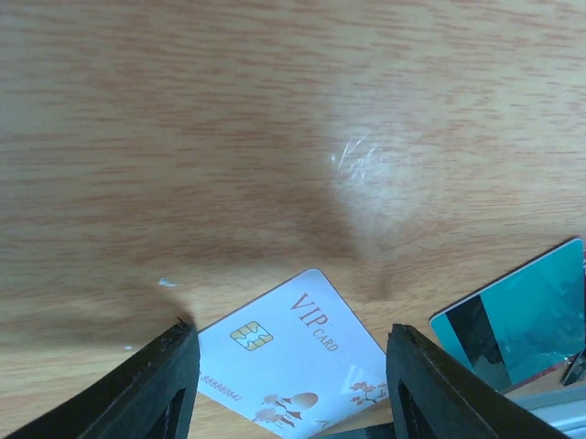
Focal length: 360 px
**Question:** Find the depth of the teal credit card at [517, 328]. I need it in cm.
**Answer:** approx. 13.5 cm

**Question:** Tell the distance of the fingers tips to the white card at [291, 361]. I need it in cm.
**Answer:** approx. 2.3 cm

**Question:** Give the horizontal offset in the image from the fingertips to the teal credit card at [517, 328]. I need it in cm.
**Answer:** right: 8.5 cm

